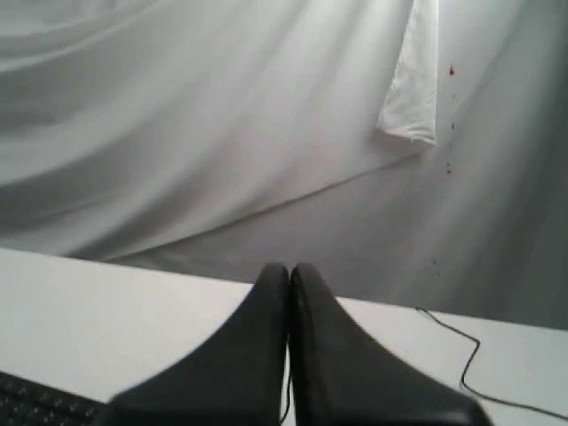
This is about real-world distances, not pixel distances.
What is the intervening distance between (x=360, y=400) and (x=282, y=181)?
116.7cm

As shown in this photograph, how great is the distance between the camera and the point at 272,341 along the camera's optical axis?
76 millimetres

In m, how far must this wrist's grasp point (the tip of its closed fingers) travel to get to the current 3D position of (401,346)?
0.54

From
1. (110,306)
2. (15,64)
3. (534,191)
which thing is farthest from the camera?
(15,64)

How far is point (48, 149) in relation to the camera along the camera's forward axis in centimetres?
128.8

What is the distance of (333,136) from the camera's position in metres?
1.15

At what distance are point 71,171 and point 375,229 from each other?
0.91m

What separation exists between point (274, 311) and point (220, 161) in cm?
115.9

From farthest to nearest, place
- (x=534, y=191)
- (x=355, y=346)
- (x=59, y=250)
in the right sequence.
(x=59, y=250) → (x=534, y=191) → (x=355, y=346)

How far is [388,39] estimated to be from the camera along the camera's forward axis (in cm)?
108.2

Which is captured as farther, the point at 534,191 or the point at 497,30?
the point at 534,191

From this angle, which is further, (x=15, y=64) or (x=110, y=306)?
(x=15, y=64)

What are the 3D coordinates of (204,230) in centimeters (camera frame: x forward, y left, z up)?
(132.2, 23.9, -10.7)

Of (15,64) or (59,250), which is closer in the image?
(15,64)

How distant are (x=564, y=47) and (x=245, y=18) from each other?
0.76 m

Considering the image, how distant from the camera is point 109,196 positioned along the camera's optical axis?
1312 millimetres

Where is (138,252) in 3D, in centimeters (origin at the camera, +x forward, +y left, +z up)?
(139.3, 46.2, -18.3)

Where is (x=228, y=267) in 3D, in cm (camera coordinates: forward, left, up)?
(137.3, 17.3, -22.9)

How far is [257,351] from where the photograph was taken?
0.07 m

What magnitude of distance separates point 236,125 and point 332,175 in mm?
294

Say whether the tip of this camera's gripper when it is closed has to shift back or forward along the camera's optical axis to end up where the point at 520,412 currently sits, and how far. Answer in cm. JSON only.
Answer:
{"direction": "forward", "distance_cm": 35.9}

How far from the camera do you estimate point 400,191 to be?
46.88 inches

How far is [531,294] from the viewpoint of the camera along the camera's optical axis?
1.21 meters

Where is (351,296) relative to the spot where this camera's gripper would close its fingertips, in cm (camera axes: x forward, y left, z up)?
(120.6, -20.2, -27.6)

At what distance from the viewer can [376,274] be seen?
128.5cm

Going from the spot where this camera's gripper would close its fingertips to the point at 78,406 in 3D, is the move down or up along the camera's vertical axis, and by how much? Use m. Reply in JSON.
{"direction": "down", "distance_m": 0.170}

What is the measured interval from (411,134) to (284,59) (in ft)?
1.22
